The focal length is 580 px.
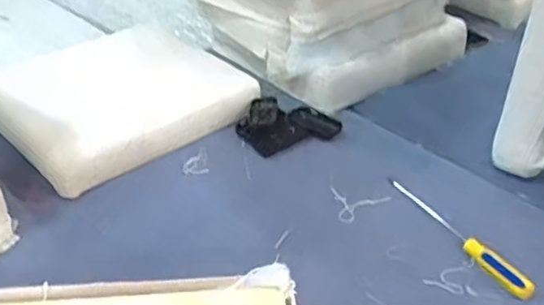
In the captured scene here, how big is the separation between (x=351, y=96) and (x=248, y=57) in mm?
261

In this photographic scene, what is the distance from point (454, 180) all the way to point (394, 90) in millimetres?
326

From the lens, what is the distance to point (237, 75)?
114.3 cm

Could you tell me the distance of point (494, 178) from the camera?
100.7 centimetres

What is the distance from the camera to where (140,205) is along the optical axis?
0.950 metres

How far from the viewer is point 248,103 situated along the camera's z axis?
1.147 metres

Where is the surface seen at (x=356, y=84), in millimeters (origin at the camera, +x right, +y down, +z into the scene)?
(178, -144, 1235)

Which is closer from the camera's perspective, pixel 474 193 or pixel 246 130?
pixel 474 193

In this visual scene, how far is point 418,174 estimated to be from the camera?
1044mm

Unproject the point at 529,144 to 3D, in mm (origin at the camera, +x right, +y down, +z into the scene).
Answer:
(448, -13, 1016)

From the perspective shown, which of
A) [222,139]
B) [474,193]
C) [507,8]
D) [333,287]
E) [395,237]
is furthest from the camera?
[507,8]

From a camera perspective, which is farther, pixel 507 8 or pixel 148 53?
pixel 507 8

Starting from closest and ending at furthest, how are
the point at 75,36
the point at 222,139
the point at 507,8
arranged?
the point at 222,139 < the point at 507,8 < the point at 75,36

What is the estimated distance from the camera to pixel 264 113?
1.131 metres

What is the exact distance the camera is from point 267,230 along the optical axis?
0.913m

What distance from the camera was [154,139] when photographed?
104.1cm

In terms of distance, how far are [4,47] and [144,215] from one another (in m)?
1.323

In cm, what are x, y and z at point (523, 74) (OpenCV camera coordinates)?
(41.2, -12.8, 96.0)

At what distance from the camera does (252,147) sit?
1.083 meters

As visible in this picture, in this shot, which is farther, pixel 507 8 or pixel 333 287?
pixel 507 8

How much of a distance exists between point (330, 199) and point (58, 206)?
0.460m

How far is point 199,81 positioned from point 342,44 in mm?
304

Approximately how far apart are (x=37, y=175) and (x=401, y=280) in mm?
650
